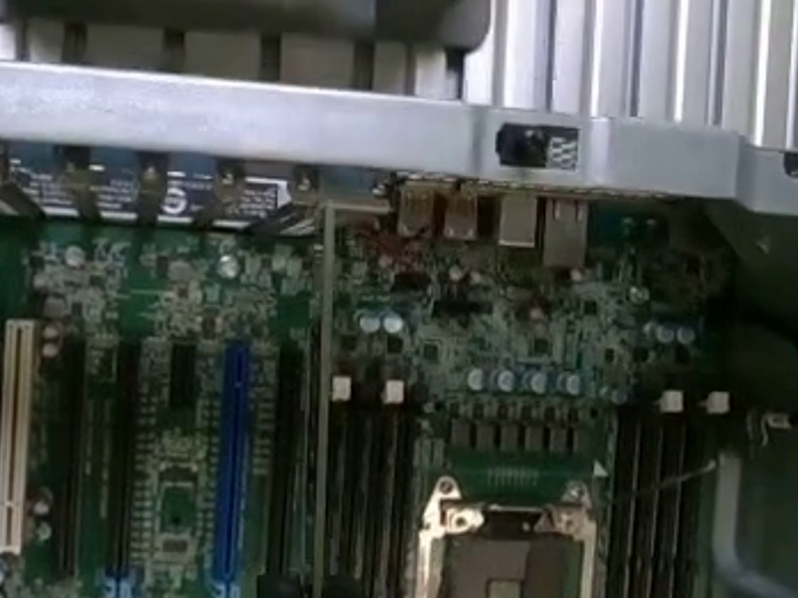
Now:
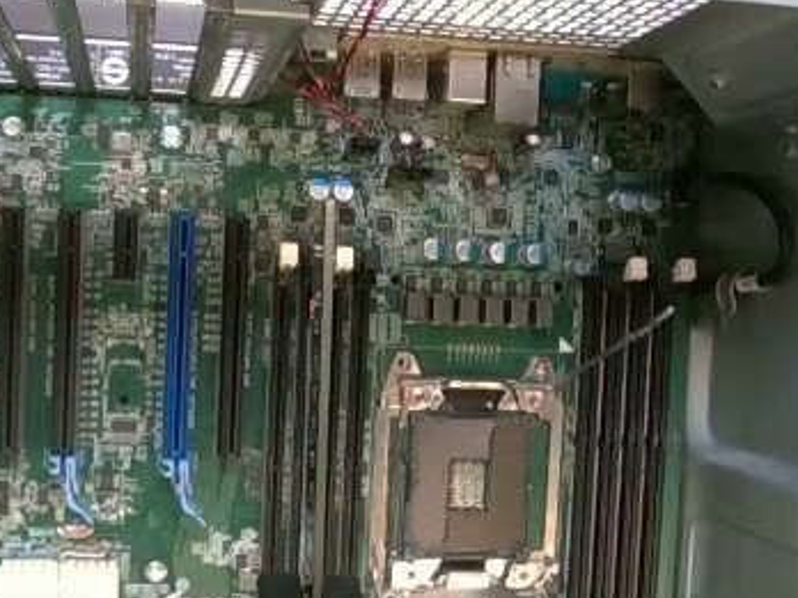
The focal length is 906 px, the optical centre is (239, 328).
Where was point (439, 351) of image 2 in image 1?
[479, 476]
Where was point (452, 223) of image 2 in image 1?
[496, 352]
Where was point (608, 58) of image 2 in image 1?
[653, 202]
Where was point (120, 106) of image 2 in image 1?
[178, 236]
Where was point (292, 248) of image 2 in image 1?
[344, 382]
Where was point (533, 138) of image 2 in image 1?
[576, 274]
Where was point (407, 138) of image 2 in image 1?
[456, 273]
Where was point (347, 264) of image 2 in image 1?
[396, 397]
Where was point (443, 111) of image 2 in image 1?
[491, 246]
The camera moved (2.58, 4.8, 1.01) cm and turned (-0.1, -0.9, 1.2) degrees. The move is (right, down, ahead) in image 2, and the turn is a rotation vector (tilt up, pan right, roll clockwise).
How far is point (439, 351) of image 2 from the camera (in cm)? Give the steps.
Match in image 1: (479, 476)
Lens distortion: small
With the camera's turn undone = (479, 476) rotated by (0.1, 0.9, -1.2) degrees = (497, 470)
Disparity in y = 470 - 351 = 119 px
Pixels from centre = 470 - 328 = 142 px
Depth = (focal length × move down - pixels from centre × move ahead) / disparity = (906 × 4.8 - 142 × 1.01) / 119 = (4348.8 - 143.42) / 119 = 4205.38 / 119 = 35.3 cm
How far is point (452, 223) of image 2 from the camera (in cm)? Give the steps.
Match in image 1: (496, 352)
Lens distortion: small
With the camera's turn undone = (496, 352) rotated by (0.1, 0.9, -1.2) degrees = (512, 345)
Disparity in y = 345 - 223 = 122 px
Pixels from centre = 345 - 328 = 17 px
Depth = (focal length × move down - pixels from centre × move ahead) / disparity = (906 × 4.8 - 17 × 1.01) / 122 = (4348.8 - 17.17) / 122 = 4331.63 / 122 = 35.5 cm
